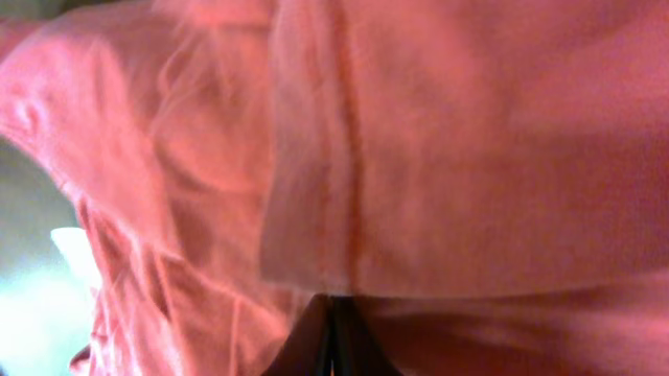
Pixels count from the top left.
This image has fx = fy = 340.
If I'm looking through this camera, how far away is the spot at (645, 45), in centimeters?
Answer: It's roughly 6.4 centimeters from the lens.
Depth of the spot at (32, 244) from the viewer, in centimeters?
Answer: Estimated at 27.3 centimeters.
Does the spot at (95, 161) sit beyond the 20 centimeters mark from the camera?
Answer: No.
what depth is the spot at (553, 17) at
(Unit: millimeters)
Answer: Somewhere near 70 millimeters.
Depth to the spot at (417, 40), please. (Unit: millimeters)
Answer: It's about 82 millimeters away.
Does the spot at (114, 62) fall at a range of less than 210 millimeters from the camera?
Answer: Yes.
